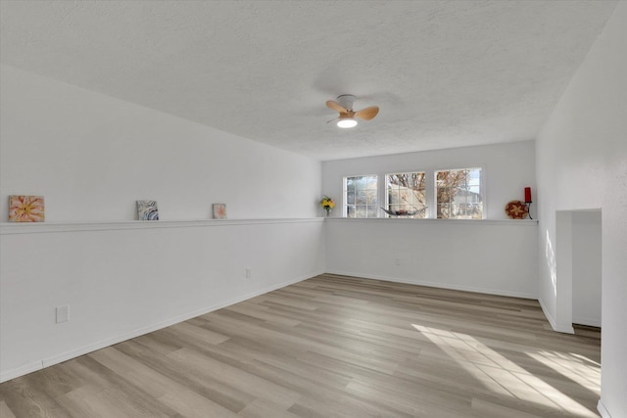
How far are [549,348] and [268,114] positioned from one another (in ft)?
12.0

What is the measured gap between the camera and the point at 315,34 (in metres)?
1.93

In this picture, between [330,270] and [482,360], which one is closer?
[482,360]

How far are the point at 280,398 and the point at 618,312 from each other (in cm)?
206

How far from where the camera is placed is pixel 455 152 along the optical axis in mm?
5180

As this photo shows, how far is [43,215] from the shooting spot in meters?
2.52

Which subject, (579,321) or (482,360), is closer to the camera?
(482,360)

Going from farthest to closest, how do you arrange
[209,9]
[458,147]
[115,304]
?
[458,147]
[115,304]
[209,9]

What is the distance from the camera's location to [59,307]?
2.53m

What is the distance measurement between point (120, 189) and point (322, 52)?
2.43 meters

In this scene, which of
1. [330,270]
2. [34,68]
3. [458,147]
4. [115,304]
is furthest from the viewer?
[330,270]

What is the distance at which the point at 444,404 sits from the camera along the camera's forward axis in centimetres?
193

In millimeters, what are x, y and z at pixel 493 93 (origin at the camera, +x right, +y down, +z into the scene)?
(1716, -1104, 2848)

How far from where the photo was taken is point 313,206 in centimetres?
627

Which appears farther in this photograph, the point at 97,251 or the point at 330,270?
the point at 330,270

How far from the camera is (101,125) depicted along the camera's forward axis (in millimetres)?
2928

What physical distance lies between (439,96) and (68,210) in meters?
3.64

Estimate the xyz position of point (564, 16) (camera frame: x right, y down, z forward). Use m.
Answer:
(1.45, -1.12, 1.72)

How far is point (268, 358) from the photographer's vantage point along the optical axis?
256cm

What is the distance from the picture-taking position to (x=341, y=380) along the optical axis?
2.23 metres

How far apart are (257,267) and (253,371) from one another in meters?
2.32

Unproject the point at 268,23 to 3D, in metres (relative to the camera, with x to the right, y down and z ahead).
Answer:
(-0.27, -1.13, 1.82)

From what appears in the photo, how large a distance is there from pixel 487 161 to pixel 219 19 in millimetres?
4666
